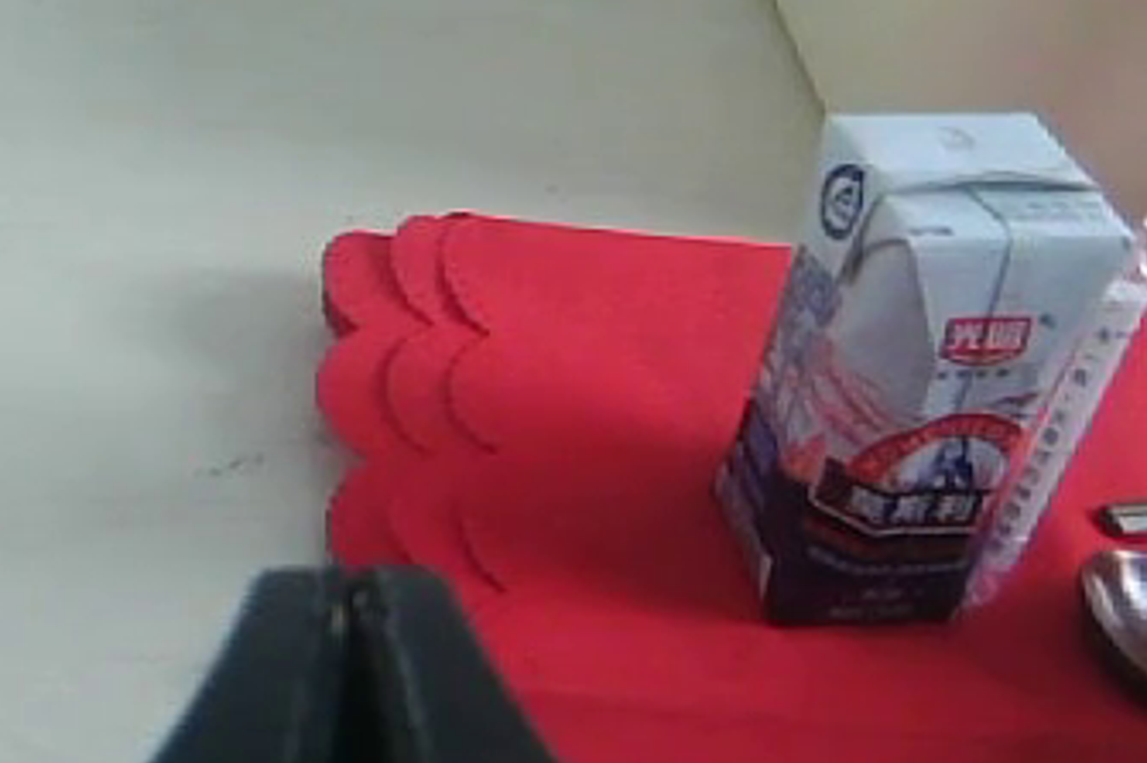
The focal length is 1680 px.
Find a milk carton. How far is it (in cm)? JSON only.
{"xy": [963, 299], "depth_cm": 29.6}
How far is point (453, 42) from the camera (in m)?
0.56
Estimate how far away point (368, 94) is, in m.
0.53
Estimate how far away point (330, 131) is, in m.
0.51
